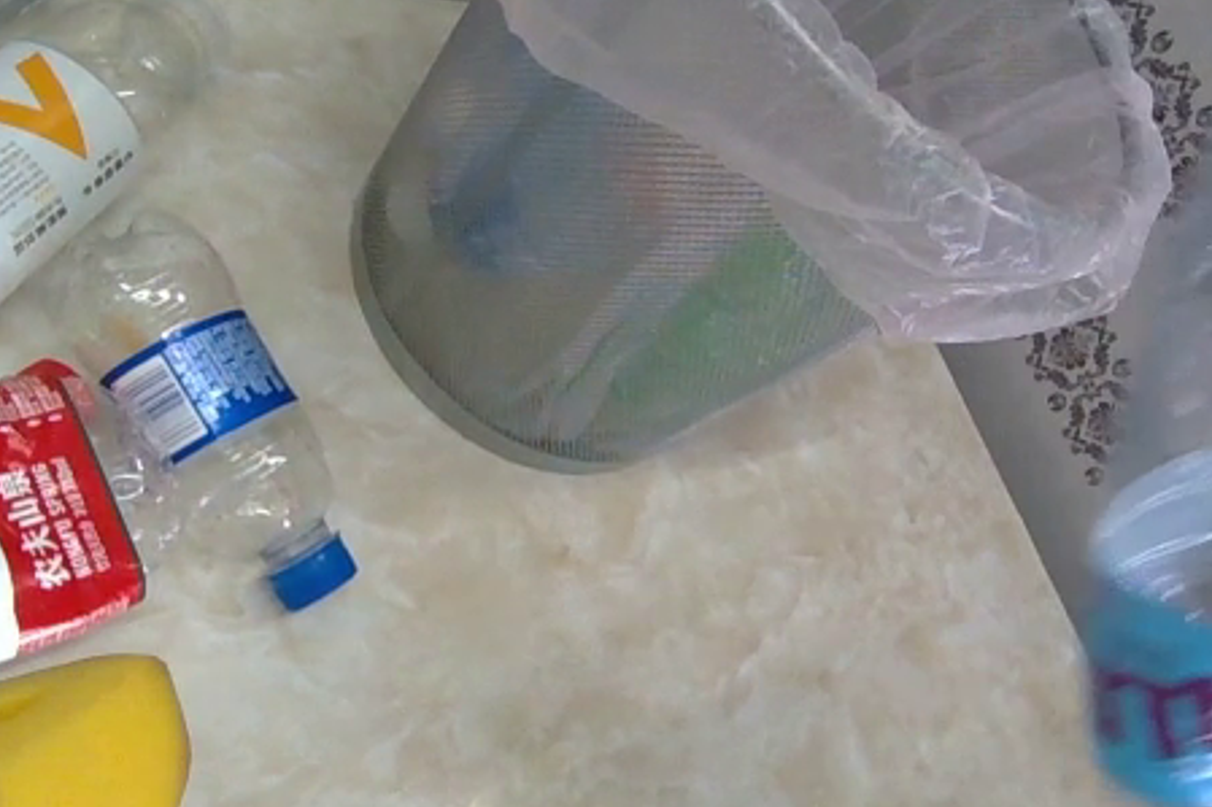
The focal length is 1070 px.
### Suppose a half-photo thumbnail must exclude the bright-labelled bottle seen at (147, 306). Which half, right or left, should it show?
Right

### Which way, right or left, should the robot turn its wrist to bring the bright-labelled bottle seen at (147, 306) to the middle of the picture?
Left

